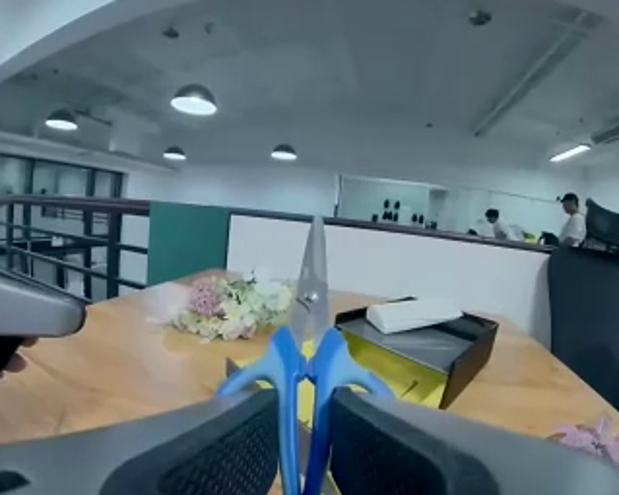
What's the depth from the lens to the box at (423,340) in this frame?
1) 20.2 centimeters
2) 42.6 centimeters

2) 42.6 centimeters

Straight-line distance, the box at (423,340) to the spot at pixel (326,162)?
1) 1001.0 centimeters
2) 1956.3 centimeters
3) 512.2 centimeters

3) 512.2 centimeters

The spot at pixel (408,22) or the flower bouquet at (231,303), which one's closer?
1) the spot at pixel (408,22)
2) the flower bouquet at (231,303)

2) the flower bouquet at (231,303)

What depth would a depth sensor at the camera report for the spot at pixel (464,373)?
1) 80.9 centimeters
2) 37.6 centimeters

2) 37.6 centimeters

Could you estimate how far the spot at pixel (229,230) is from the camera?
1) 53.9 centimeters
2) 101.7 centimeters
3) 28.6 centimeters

2) 101.7 centimeters

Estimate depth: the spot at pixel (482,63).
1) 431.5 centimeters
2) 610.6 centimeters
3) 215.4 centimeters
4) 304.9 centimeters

4) 304.9 centimeters

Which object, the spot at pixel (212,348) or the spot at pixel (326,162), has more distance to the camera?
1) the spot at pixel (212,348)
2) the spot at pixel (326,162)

2) the spot at pixel (326,162)

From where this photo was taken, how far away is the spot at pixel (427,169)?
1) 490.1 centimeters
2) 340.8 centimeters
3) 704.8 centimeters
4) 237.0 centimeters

1) 490.1 centimeters

